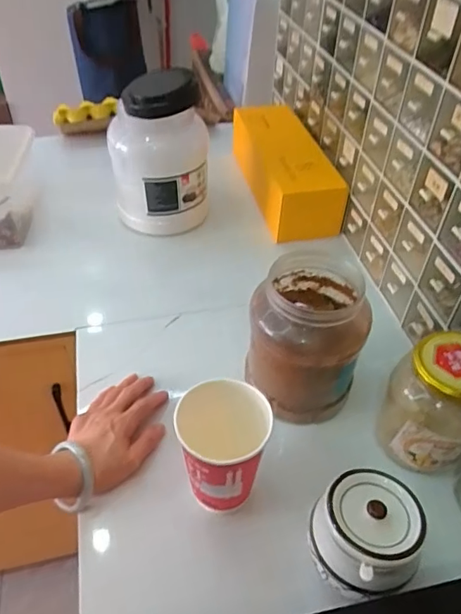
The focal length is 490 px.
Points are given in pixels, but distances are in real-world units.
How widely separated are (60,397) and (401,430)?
534 millimetres

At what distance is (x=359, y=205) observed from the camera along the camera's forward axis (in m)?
0.825

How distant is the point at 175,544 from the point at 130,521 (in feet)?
0.170

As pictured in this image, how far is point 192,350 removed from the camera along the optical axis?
0.760 m

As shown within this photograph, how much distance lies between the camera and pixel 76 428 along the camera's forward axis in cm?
54.7

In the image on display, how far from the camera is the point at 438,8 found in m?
0.553

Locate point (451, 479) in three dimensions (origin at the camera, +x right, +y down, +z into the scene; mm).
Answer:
(243, 190, 543)

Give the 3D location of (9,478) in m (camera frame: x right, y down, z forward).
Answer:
(-0.182, 0.141, 0.406)

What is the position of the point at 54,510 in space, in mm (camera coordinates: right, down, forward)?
(-425, 492, 1194)

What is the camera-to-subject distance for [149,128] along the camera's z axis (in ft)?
2.483

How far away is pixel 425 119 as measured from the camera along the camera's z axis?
611 mm

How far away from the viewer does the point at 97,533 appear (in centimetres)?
50.3

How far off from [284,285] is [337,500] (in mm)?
265

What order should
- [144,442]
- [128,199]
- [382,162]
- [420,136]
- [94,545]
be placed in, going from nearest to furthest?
[94,545]
[144,442]
[420,136]
[382,162]
[128,199]

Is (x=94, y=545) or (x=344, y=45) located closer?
(x=94, y=545)

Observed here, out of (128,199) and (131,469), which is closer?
(131,469)

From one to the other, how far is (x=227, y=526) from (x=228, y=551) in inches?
0.90

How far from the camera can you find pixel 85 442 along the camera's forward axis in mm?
528

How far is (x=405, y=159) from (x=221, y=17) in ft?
3.026

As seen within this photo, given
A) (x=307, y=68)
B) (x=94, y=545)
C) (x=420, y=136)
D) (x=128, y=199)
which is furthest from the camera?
(x=307, y=68)

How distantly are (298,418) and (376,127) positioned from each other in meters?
0.429

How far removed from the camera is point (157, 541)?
0.508m

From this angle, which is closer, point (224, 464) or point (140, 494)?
point (224, 464)
